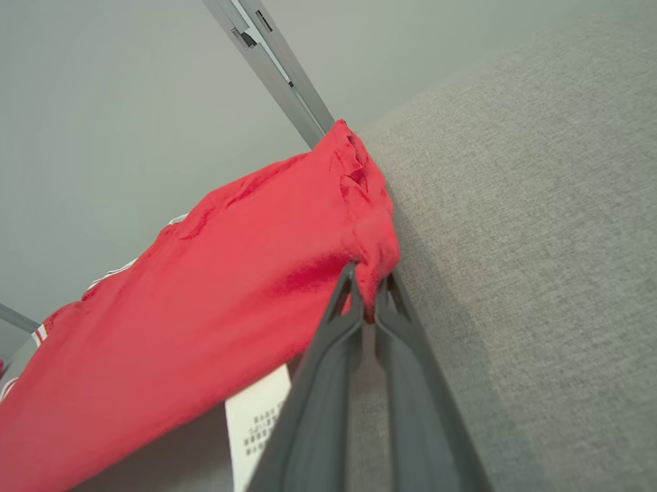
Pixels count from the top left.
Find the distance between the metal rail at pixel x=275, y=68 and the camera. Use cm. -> 56.2 cm.
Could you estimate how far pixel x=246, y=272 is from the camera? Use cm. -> 19.0 cm.
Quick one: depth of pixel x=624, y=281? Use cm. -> 11.1 cm.
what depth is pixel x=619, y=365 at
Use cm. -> 9.8 cm.
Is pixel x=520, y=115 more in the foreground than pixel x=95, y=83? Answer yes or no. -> Yes.
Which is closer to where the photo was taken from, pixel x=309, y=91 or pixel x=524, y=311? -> Pixel x=524, y=311.
